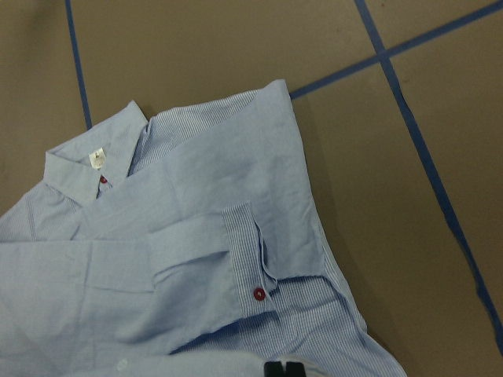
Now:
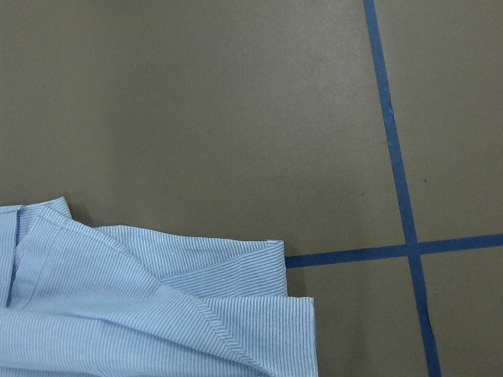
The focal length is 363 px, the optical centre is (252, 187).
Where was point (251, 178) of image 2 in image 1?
[254, 47]
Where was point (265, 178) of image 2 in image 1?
[264, 44]
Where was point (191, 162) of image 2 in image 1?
[211, 51]
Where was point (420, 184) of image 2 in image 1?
[379, 8]
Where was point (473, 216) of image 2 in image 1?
[425, 16]
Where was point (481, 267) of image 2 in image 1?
[439, 51]
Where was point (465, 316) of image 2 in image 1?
[433, 89]
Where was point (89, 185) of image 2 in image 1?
[149, 89]
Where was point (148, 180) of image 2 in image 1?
[186, 72]
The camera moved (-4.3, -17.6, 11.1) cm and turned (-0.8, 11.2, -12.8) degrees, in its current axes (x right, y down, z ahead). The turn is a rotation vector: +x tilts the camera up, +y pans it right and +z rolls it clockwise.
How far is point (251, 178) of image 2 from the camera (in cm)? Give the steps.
In image 1: (254, 47)
Lens distortion: small
Without the rotation = (254, 47) rotated by (0.8, -11.2, 12.8) degrees = (215, 36)
Shift in y = 36 - 178 = -142 px
Pixels from centre = 36 - 187 = -151 px
Depth = (focal length · move down - pixels from centre · move ahead) / shift = (363 · (-17.6) - (-151) · 11.1) / (-142) = (-6388.8 - (-1676.1)) / (-142) = -4712.7 / (-142) = 33.2 cm
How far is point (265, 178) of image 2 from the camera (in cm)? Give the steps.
In image 1: (264, 44)
Lens distortion: small
Without the rotation = (264, 44) rotated by (0.8, -11.2, 12.8) degrees = (226, 36)
Shift in y = 36 - 178 = -142 px
Pixels from centre = 36 - 187 = -151 px
Depth = (focal length · move down - pixels from centre · move ahead) / shift = (363 · (-17.6) - (-151) · 11.1) / (-142) = (-6388.8 - (-1676.1)) / (-142) = -4712.7 / (-142) = 33.2 cm
